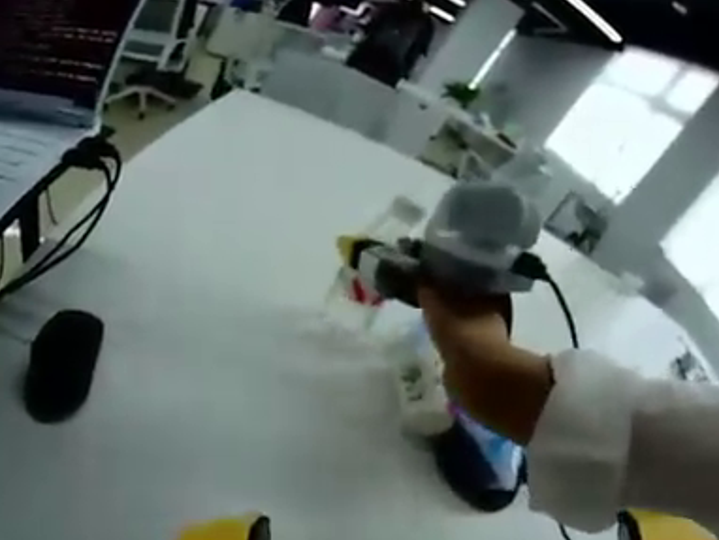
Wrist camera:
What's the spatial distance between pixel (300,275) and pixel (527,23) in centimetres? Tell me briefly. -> About 651.3 cm, straight-line.
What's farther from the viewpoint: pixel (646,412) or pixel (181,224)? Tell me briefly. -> Pixel (181,224) sits farther back.
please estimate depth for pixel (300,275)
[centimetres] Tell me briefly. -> The camera is 50.5 cm from pixel (300,275).
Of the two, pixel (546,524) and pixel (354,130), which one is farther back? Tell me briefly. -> Pixel (354,130) is the farther one.
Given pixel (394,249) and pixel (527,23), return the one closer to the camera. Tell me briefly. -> Pixel (394,249) is the nearer one.
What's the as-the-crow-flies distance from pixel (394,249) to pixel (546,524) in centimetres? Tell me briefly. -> I'd say 33.8 cm.
